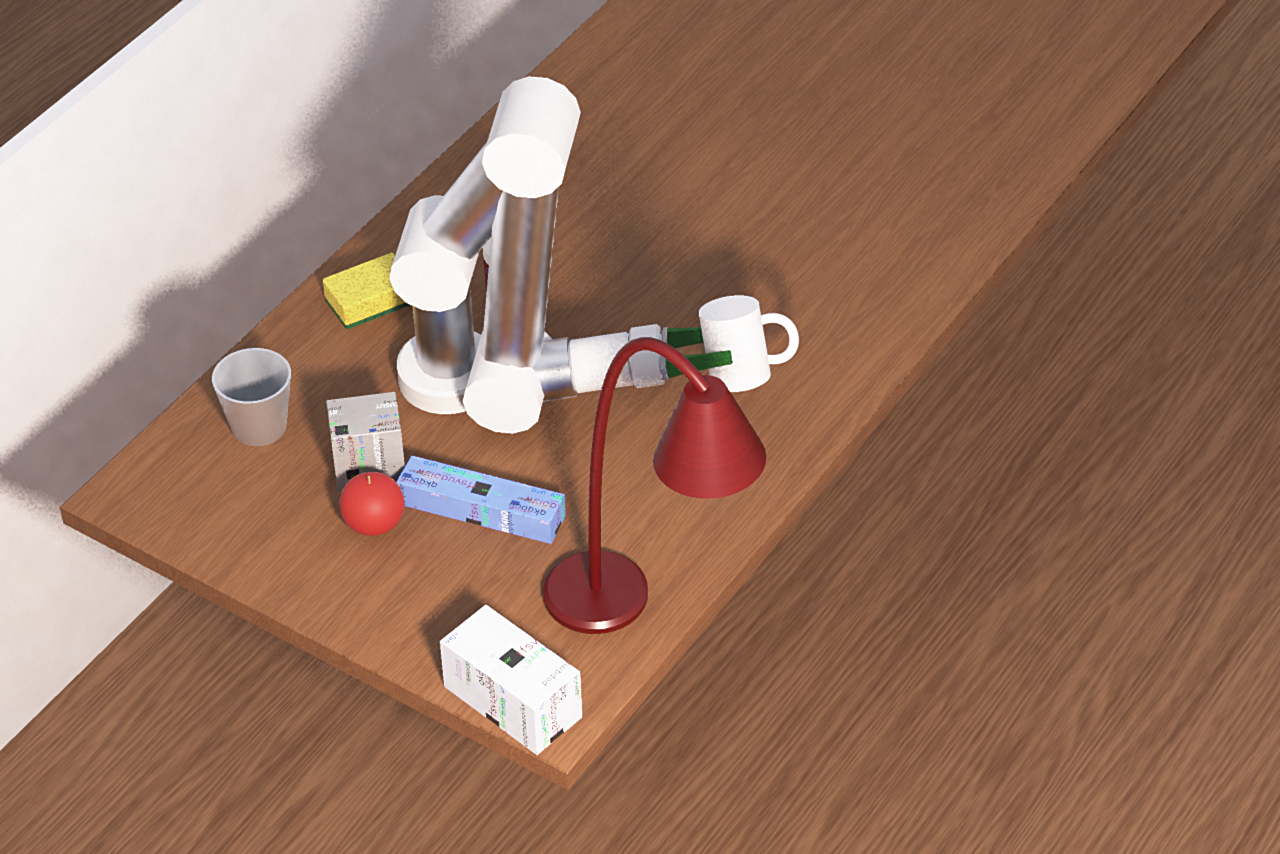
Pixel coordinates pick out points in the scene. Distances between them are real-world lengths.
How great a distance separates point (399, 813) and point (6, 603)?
54.6cm

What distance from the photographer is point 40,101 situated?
4.744 m

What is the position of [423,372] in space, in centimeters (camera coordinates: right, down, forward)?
(-24.1, -6.1, 339.8)

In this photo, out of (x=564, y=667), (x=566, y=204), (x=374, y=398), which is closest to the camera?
(x=564, y=667)

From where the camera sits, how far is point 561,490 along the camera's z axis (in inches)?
130.54

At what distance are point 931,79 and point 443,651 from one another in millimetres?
1127

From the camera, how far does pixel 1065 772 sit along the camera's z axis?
3.791m

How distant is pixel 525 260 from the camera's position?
3.215 metres

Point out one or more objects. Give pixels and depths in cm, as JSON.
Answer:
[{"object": "cup", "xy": [254, 394], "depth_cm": 339.7}]

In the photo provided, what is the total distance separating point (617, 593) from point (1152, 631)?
103.2cm

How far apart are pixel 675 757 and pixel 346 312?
0.745 metres

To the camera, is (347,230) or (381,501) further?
(347,230)

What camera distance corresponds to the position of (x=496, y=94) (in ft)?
13.977

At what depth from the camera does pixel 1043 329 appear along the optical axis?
4349 mm

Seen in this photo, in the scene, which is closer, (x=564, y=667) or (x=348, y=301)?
(x=564, y=667)

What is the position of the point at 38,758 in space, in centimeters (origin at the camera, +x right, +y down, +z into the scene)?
(-75.7, 41.7, 383.3)

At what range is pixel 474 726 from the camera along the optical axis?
3.092m

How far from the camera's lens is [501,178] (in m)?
3.144
